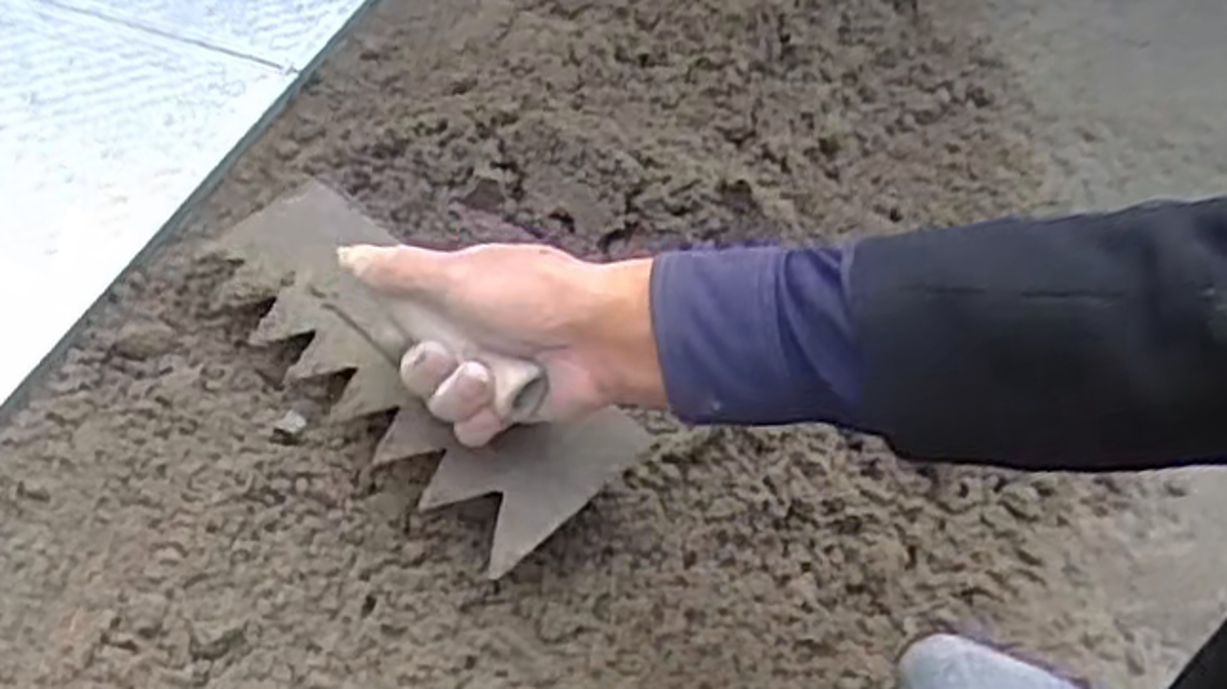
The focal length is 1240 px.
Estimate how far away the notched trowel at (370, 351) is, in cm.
65.0
